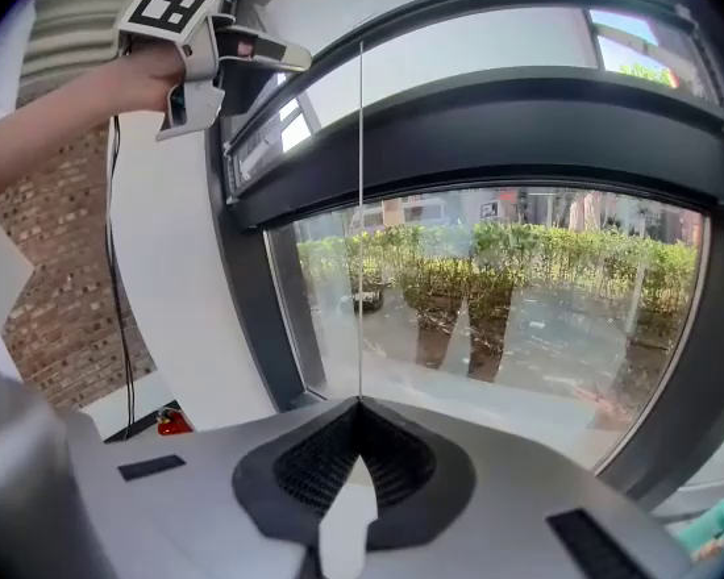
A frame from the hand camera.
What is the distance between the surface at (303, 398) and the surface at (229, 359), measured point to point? Approx. 10.8 in.
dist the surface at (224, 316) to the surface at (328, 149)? Approx. 19.0 in.
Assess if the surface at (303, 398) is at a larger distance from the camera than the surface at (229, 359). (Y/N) Y.
